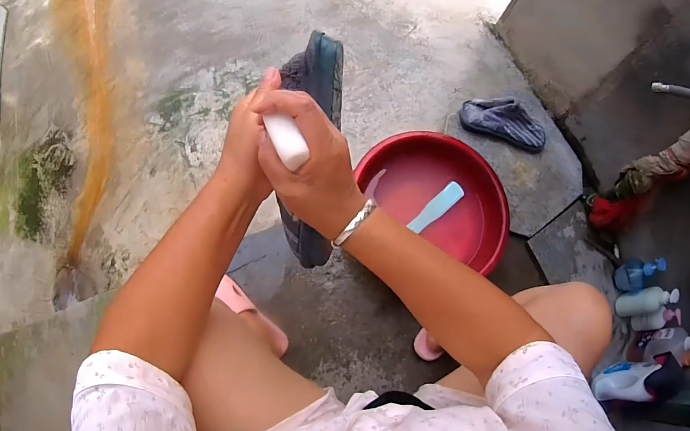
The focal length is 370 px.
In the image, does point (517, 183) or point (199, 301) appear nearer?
point (199, 301)

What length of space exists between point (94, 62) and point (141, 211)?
58.5 centimetres

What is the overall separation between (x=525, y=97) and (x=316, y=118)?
101.7cm

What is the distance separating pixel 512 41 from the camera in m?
1.049

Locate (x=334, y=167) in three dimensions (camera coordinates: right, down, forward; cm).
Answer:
(-0.8, -3.7, 28.4)

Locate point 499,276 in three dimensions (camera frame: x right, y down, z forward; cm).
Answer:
(38.2, 15.2, 85.0)

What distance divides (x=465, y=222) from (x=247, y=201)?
682 mm

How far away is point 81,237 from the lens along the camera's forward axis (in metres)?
0.898

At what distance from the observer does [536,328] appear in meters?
0.298

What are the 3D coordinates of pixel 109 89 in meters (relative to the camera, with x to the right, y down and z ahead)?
(-0.748, -0.400, 0.949)

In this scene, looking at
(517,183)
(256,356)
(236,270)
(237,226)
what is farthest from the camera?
(517,183)

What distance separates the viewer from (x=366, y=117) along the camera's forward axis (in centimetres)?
101.3

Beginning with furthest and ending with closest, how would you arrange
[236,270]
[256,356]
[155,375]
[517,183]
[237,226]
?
1. [517,183]
2. [236,270]
3. [256,356]
4. [237,226]
5. [155,375]

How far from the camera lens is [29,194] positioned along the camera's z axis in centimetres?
86.0

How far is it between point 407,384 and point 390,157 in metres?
0.525

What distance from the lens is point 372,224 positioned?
0.321m

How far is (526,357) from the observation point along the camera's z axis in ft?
0.887

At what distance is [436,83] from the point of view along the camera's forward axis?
1.059 m

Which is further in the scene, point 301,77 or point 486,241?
point 486,241

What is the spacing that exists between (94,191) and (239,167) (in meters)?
0.868

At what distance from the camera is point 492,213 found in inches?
32.26

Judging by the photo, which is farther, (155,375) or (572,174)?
(572,174)

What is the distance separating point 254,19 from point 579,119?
1.057 metres
